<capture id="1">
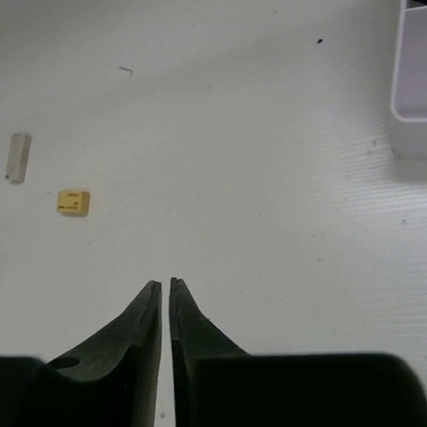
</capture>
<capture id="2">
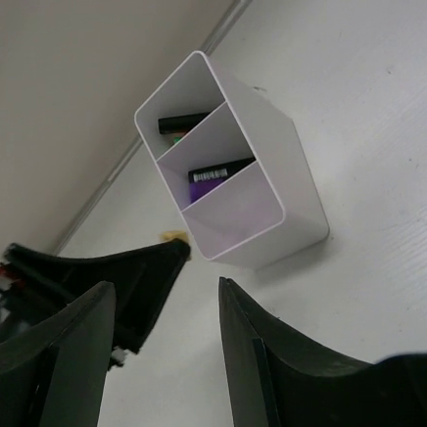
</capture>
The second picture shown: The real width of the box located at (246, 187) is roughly 142 mm.
